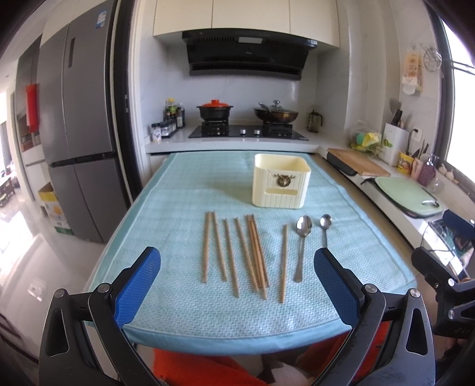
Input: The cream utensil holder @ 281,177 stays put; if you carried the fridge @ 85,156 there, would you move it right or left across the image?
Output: Right
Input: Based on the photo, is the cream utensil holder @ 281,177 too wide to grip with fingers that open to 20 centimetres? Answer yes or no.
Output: No
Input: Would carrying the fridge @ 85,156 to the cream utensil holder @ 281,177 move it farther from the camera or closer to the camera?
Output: Closer
